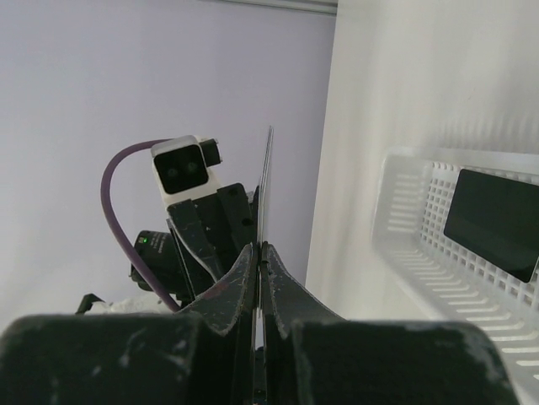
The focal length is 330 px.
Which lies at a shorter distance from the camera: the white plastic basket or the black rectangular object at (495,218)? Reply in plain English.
The black rectangular object, by the look of it.

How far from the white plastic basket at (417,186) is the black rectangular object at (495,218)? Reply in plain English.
approx 10.4 centimeters

